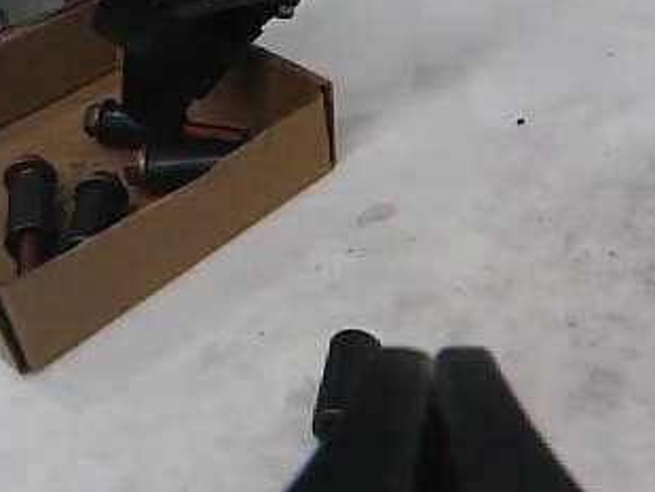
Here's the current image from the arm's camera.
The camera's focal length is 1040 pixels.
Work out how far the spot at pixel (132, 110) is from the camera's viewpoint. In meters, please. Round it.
0.42
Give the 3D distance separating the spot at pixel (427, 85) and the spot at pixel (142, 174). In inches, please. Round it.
5
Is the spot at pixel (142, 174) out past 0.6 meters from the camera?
No
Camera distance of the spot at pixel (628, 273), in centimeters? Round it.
36
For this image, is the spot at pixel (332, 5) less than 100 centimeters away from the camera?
Yes
